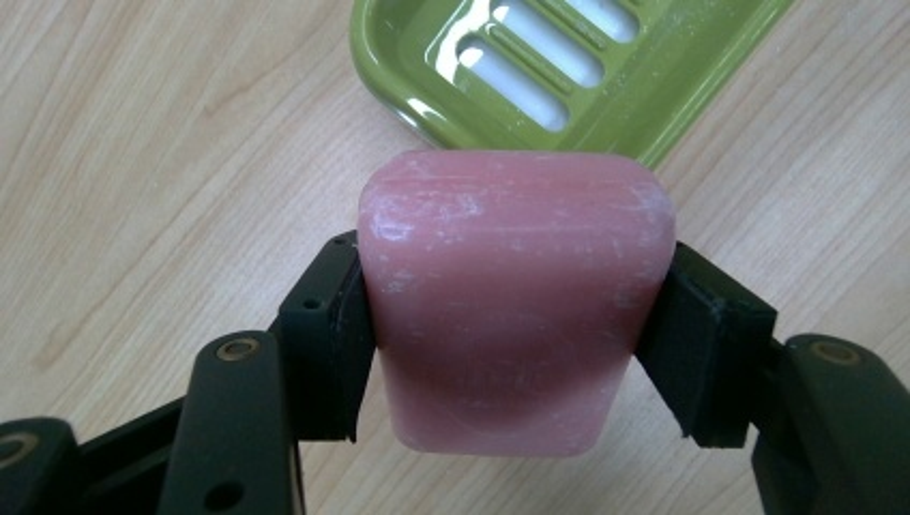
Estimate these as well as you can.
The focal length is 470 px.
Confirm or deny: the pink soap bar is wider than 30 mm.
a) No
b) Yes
b)
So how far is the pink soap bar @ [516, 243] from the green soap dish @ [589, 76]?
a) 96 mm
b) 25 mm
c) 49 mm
a)
